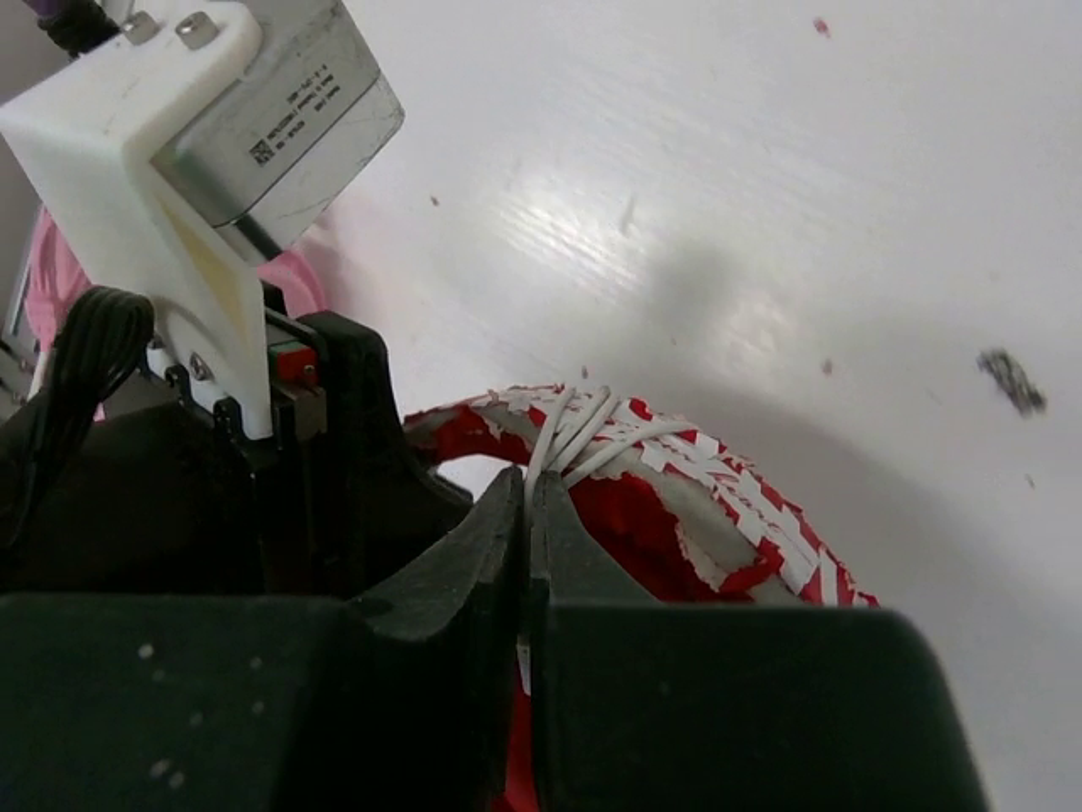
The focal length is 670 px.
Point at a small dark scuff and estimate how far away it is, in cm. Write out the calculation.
Position in the image: (998, 362)
Endpoints: (985, 350), (1040, 412)
Apparent size = sqrt((1040 - 985)**2 + (412 - 350)**2) = 83 px
Physical size ~ 3.1 cm
Distance from the camera = focal length * physical size / apparent size = 670 * 3.1 / 83 = 25.0 cm
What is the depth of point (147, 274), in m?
0.119
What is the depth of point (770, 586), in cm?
14.1
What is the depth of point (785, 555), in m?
0.141
